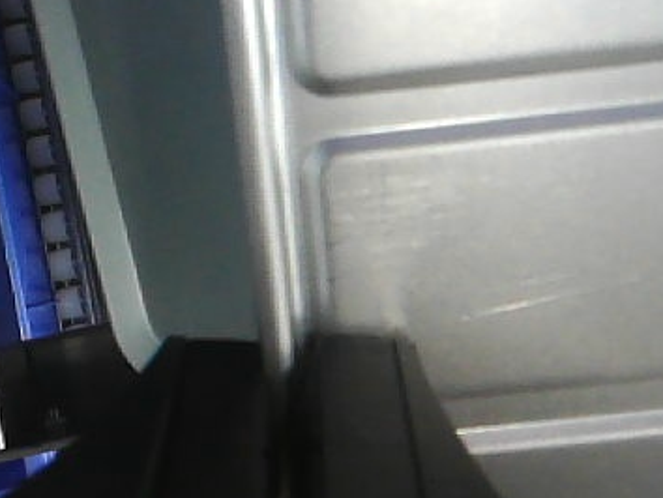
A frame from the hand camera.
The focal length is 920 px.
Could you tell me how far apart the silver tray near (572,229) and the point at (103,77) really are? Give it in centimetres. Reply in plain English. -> They're about 20.7 cm apart.
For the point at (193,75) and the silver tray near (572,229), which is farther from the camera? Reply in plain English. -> Farther: the point at (193,75)
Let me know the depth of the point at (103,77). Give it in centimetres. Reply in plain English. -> Somewhere near 28.9 cm.
